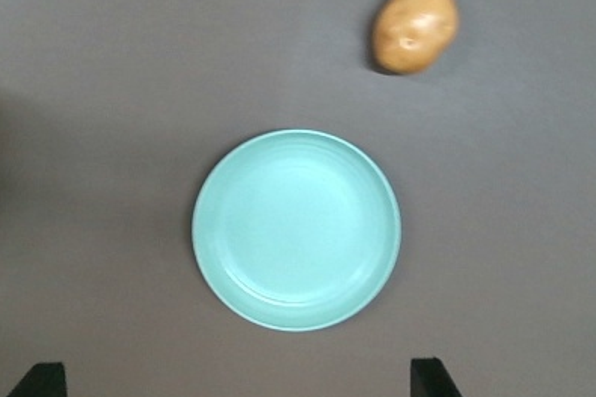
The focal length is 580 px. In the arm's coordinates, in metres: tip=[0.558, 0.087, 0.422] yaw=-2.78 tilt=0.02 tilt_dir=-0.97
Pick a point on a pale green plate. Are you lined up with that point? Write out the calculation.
Pale green plate: pixel (296, 228)
Where the gripper would land: (275, 163)
Gap right in the image ≈ 0.018 m
Gap up in the image ≈ -0.065 m
Image right, in the arm's axes = (cos(yaw), sin(yaw)) = (cos(-2.78), sin(-2.78)) = (-0.935, -0.354)
Image up, in the arm's axes = (-sin(yaw), cos(yaw)) = (0.354, -0.935)
Move = gap right × image right + gap up × image up = 0.018 × (-0.935, -0.354) + (-0.065) × (0.354, -0.935) = (-0.040, 0.054) m
Goal = tip + move = (0.558, 0.087) + (-0.040, 0.054) = (0.518, 0.141) m
Distance to move = √((-0.040)² + 0.054²) = 0.067 m
Lined up (within 0.02 m)? 0.067 ≥ 0.02, so no
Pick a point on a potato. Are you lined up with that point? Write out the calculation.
Potato: pixel (415, 23)
Where the gripper would land: (275, 163)
Gap right in the image ≈ 0.127 m
Gap up in the image ≈ 0.126 m
Image right, in the arm's axes = (cos(yaw), sin(yaw)) = (cos(-2.78), sin(-2.78)) = (-0.935, -0.354)
Image up, in the arm's axes = (-sin(yaw), cos(yaw)) = (0.354, -0.935)
Move = gap right × image right + gap up × image up = 0.127 × (-0.935, -0.354) + 0.126 × (0.354, -0.935) = (-0.074, -0.163) m
Goal = tip + move = (0.558, 0.087) + (-0.074, -0.163) = (0.484, -0.076) m
Distance to move = √((-0.074)² + (-0.163)²) = 0.179 m
Lined up (within 0.02 m)? 0.179 ≥ 0.02, so no
